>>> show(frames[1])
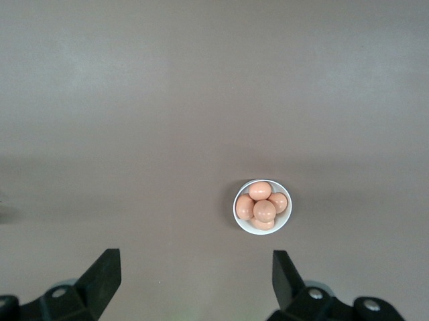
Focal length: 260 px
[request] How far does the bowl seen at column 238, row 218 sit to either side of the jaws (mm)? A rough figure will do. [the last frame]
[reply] 60 mm right
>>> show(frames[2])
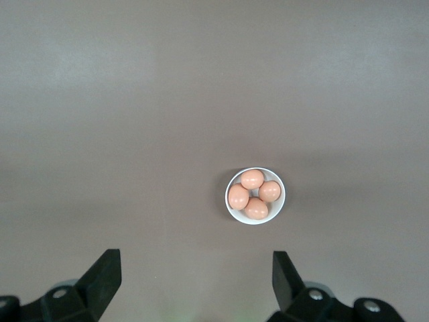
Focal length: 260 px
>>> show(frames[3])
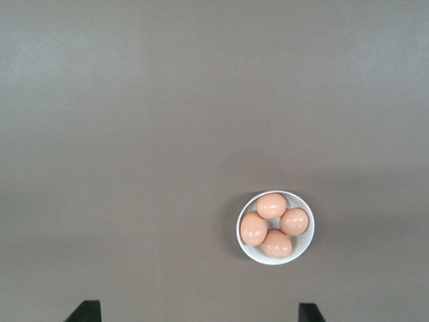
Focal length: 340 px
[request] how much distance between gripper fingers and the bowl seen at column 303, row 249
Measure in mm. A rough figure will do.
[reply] 380 mm
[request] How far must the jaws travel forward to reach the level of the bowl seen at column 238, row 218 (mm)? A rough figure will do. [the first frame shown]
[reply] 358 mm
